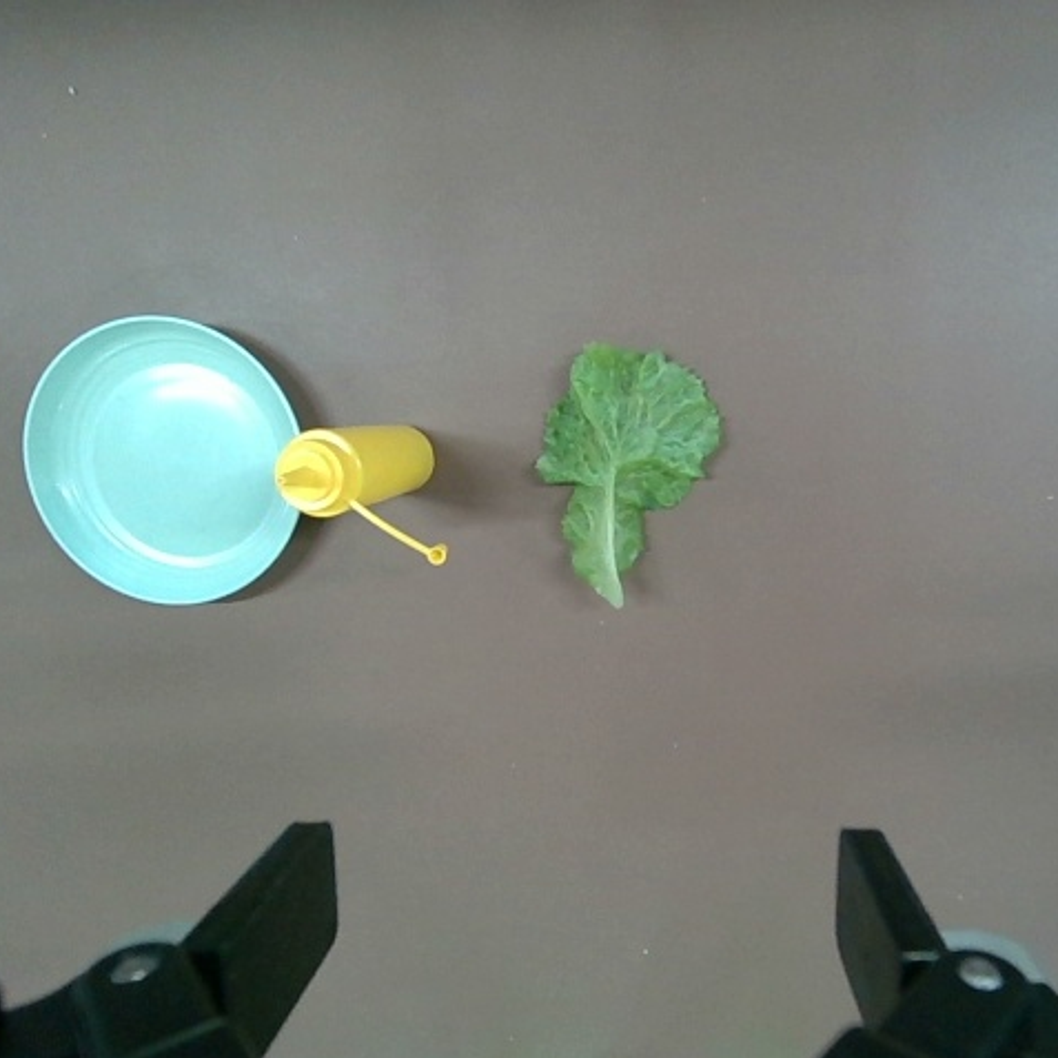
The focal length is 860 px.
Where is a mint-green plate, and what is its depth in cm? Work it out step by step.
Position in the image: (154, 453)
Opposite edges: (157, 602), (164, 318)
Apparent size = √((164 − 157)² + (602 − 318)²) = 284 px
Physical size ≈ 19.9 cm
Depth = focal length × physical size ÷ apparent size = 860 × 19.9 ÷ 284 = 60.3 cm
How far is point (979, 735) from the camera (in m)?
0.61
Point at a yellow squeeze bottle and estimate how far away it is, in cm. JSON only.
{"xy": [358, 469], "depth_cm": 47.2}
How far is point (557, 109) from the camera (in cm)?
55.9
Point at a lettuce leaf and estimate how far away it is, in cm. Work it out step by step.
Position in the image: (624, 458)
Opposite edges: (563, 535), (674, 361)
Apparent size = √((674 − 563)² + (535 − 361)²) = 206 px
Physical size ≈ 13.9 cm
Depth = focal length × physical size ÷ apparent size = 860 × 13.9 ÷ 206 = 58.0 cm
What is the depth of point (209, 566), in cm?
61.4
